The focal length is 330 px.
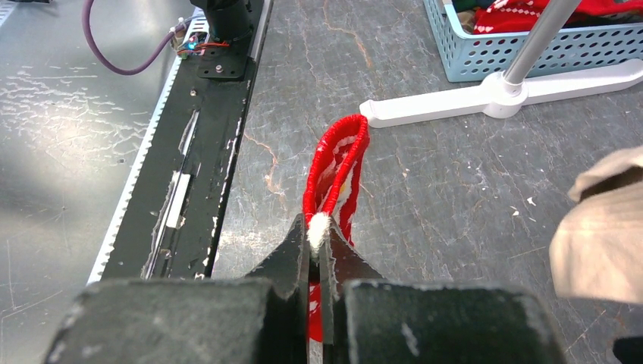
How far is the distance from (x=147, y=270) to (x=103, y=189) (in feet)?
0.423

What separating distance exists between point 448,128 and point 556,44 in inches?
6.34

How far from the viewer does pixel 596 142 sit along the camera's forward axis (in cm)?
40.1

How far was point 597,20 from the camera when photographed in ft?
1.254

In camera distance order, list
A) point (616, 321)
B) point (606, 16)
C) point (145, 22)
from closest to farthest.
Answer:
1. point (616, 321)
2. point (606, 16)
3. point (145, 22)

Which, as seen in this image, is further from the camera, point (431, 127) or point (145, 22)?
point (145, 22)

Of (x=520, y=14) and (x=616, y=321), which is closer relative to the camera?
(x=616, y=321)

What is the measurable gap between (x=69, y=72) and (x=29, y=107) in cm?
7.7

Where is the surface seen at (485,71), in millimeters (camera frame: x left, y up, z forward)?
(-222, 149, 436)

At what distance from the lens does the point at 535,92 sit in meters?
0.419

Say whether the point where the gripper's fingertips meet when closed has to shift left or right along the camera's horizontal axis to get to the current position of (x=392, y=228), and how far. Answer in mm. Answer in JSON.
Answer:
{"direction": "right", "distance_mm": 82}

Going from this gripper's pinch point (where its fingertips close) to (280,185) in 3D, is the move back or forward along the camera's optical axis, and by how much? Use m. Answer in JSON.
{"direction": "forward", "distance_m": 0.247}

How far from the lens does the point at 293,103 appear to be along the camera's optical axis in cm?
45.5

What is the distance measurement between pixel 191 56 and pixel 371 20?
0.952ft

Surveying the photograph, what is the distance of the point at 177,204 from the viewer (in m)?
0.389

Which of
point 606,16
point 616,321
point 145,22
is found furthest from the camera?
point 145,22

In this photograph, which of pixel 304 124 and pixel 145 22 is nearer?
pixel 304 124

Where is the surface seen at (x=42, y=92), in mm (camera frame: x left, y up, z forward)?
(418, 137, 488)

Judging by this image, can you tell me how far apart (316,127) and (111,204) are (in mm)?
270

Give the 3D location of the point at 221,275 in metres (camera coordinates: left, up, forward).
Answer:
(0.105, -0.099, 0.350)

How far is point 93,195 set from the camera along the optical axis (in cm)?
40.1

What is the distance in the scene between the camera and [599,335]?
1.000ft

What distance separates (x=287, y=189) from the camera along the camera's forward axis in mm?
393

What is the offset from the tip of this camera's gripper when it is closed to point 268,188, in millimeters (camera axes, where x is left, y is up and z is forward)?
(60, 10, 246)

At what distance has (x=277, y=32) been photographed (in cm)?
52.6

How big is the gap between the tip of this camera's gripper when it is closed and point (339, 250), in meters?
0.053

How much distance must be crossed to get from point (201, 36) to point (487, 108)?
0.446 metres
